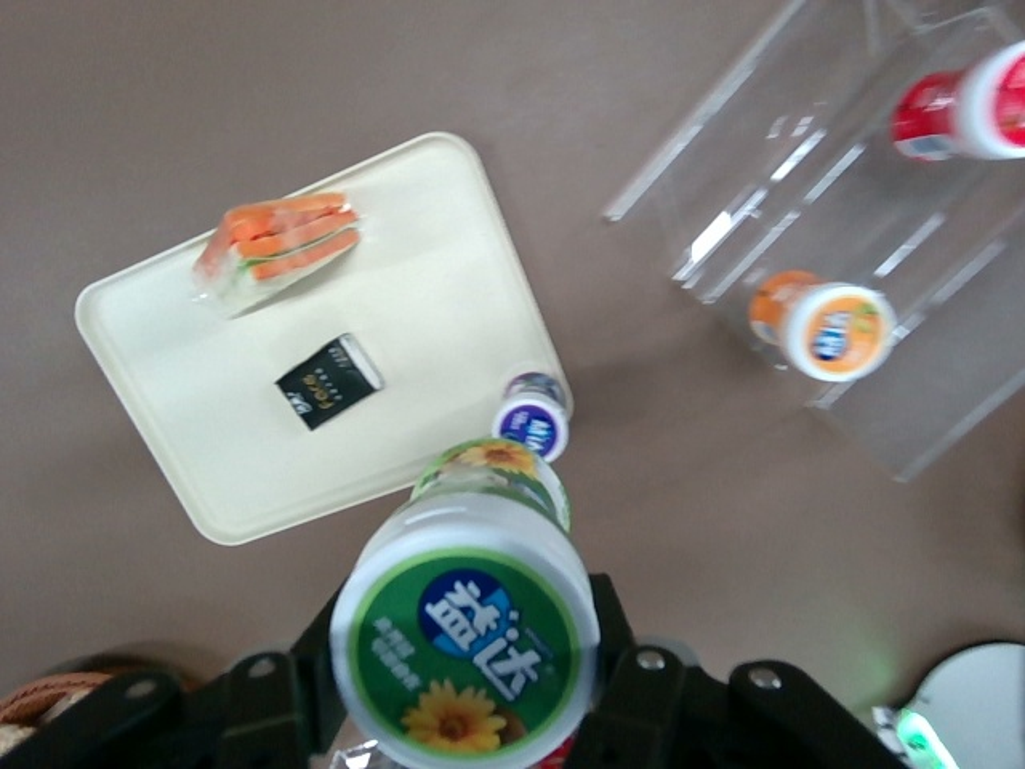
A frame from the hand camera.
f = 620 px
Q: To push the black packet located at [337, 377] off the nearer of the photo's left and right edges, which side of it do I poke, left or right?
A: Right
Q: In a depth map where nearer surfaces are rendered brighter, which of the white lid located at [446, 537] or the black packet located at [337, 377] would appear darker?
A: The black packet
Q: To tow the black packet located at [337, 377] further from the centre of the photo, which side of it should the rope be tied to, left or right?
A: Left
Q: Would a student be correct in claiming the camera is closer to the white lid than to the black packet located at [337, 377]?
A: Yes
